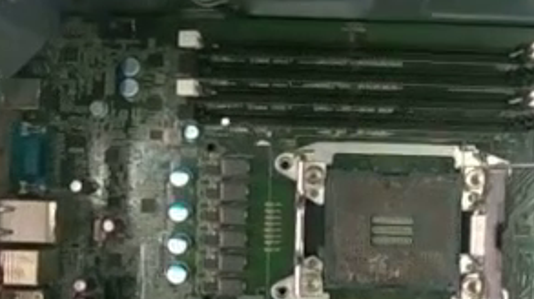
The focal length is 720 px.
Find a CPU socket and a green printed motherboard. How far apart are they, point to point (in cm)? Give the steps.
CPU socket: at (398, 221), depth ~ 31.6 cm
Green printed motherboard: at (265, 181), depth ~ 31.7 cm
Gap in the image plane ~ 6.1 cm
Depth gap = 31.7 - 31.6 = 0.1 cm
Straight-line distance = sqrt(gap in the image plane**2 + depth gap**2) = sqrt(6.1**2 + 0.1**2) = 6.1 cm
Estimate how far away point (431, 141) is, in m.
0.318
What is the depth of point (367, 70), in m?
0.317
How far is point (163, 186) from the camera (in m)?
0.316
